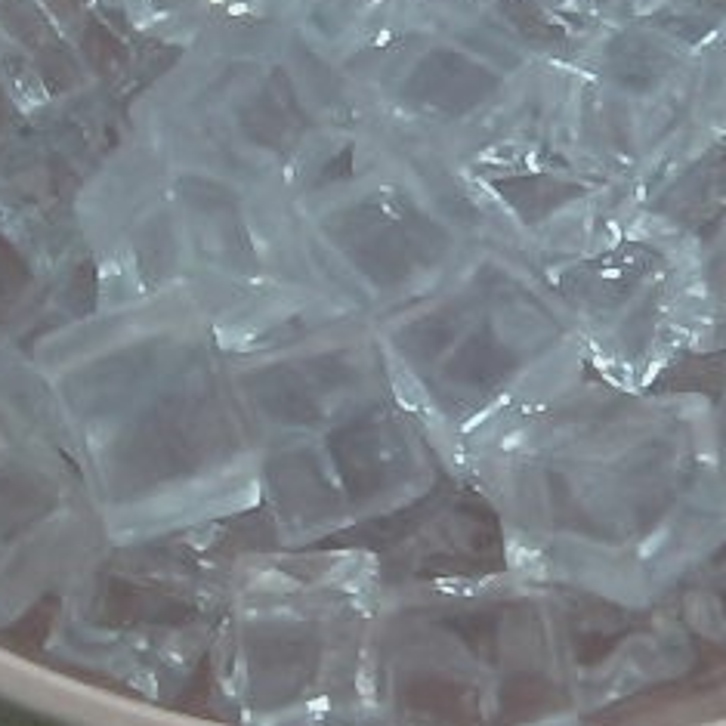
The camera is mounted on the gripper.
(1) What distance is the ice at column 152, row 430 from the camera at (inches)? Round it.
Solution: 7 in
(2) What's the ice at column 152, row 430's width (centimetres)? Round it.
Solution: 2 cm
